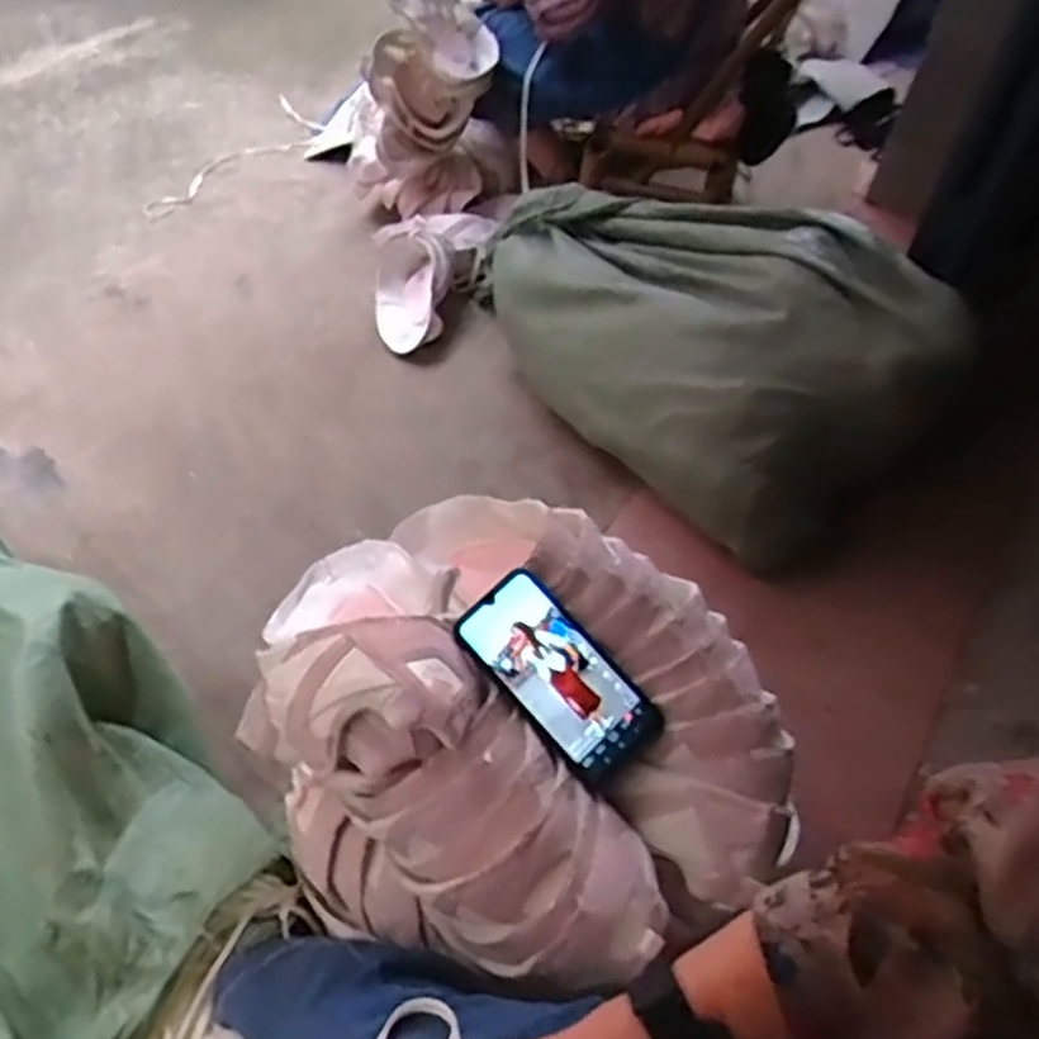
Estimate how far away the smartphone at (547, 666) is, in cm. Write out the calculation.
Edge pixels: (484, 595), (633, 758)
Real span parallel to the image plane ≈ 16.8 cm
Apparent span = √((633 − 484)² + (758 − 595)²) = 221 px
Focal length ≈ 880 px
Distance = focal length × real span ÷ apparent span = 880 × 16.8 ÷ 221 = 66.9 cm
